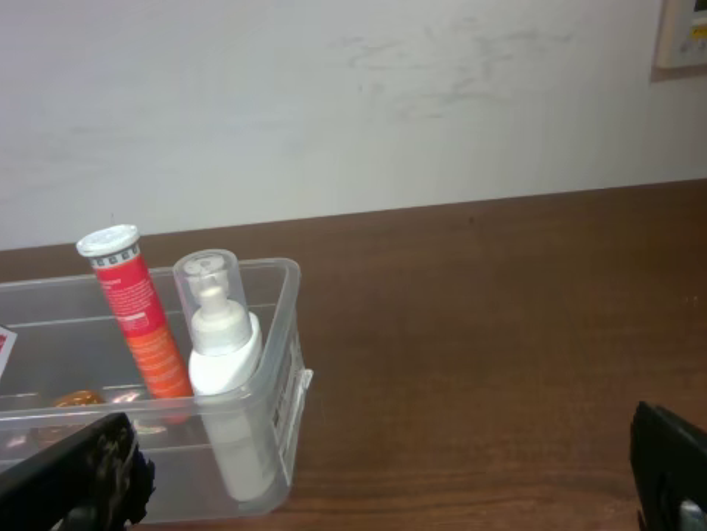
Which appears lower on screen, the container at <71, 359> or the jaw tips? the jaw tips
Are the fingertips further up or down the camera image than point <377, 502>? up
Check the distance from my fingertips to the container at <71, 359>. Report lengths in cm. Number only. 35.2
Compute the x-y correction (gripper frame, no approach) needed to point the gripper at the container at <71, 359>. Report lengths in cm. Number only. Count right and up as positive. [-22.6, -14.7]
